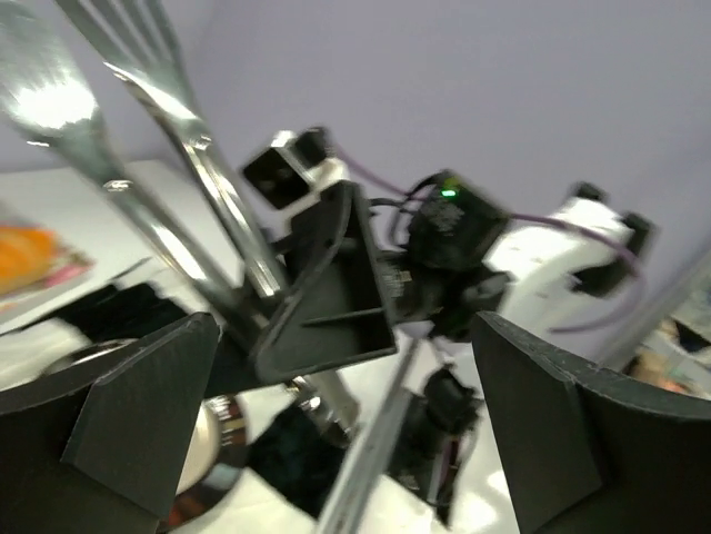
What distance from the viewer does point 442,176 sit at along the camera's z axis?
303 mm

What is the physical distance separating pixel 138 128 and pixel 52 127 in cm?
81.6

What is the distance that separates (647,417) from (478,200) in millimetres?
244

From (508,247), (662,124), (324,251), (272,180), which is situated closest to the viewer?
(324,251)

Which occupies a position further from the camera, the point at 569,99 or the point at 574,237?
the point at 569,99

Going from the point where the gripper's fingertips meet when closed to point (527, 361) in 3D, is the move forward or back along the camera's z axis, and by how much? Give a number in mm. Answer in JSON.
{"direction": "back", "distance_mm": 46}

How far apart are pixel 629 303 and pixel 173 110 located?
79.8 cm

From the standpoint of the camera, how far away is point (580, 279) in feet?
1.69

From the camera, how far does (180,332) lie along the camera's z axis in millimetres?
123

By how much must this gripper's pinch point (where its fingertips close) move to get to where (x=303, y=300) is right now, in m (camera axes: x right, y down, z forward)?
(-0.021, -0.003, 0.067)

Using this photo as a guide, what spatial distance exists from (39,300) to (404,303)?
1.554ft

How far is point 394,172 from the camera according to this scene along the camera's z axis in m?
0.85

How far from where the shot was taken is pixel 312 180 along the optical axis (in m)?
0.30

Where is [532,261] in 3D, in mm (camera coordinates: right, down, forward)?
(165, -11, 412)

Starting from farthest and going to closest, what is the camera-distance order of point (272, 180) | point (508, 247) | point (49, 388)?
point (508, 247) > point (272, 180) > point (49, 388)

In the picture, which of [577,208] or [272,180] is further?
[577,208]

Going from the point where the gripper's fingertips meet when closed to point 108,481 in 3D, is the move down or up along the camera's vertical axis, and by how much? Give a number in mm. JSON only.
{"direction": "down", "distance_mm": 26}

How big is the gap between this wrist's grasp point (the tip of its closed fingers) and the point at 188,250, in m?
0.11

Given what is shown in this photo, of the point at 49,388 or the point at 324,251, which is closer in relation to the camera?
the point at 49,388

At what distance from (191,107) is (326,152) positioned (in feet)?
0.40

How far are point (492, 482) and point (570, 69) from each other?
2.228 ft

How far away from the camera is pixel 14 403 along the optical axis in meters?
0.07

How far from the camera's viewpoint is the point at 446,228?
30.0 centimetres

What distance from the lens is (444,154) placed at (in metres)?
0.81

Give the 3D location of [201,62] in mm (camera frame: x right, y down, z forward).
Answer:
(-329, -440, 902)

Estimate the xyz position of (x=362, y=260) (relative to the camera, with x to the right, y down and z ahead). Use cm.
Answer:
(0.2, -0.7, 24.7)

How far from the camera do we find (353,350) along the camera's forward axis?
22.8 cm
